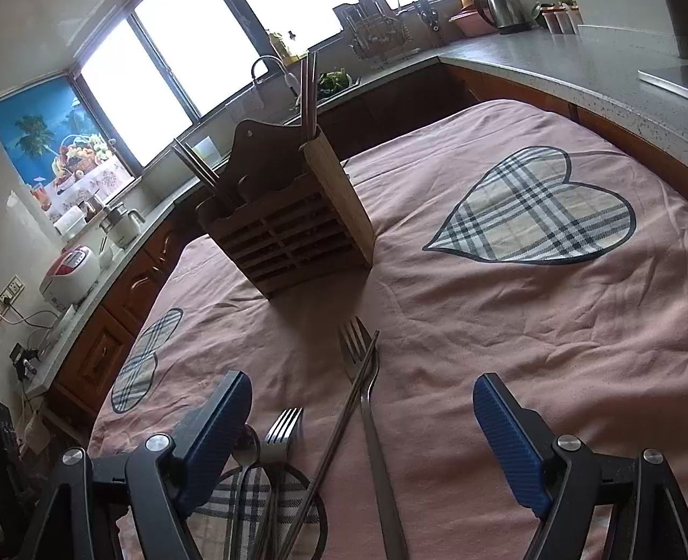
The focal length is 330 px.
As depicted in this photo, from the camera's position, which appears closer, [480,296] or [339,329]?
[480,296]

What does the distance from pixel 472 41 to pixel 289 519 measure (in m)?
1.578

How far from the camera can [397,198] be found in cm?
40.6

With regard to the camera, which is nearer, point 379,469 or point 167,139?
point 379,469

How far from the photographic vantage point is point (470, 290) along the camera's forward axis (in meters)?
0.242

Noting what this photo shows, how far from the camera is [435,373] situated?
0.207m

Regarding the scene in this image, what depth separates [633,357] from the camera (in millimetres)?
126

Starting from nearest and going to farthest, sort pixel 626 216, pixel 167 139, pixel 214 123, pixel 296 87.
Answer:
1. pixel 626 216
2. pixel 296 87
3. pixel 214 123
4. pixel 167 139

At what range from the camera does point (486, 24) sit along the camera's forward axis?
1.065 m

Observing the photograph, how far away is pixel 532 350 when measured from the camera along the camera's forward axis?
178 mm

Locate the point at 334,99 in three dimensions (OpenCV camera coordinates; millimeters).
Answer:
(-45, -723, 1197)

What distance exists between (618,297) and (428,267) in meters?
0.166

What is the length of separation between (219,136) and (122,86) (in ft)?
3.318

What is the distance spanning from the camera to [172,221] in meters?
1.489

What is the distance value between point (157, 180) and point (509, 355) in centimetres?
248.5

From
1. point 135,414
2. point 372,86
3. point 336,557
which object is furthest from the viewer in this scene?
point 372,86

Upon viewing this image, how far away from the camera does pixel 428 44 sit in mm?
1309

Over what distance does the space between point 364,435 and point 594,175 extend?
1.017 feet

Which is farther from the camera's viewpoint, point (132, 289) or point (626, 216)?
point (132, 289)

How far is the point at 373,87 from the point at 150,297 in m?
1.255

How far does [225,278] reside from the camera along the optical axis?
500 millimetres

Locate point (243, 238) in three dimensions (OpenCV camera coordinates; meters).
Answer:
(-0.105, -0.043, 0.336)

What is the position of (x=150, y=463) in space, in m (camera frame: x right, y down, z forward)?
(-0.050, 0.046, 0.065)
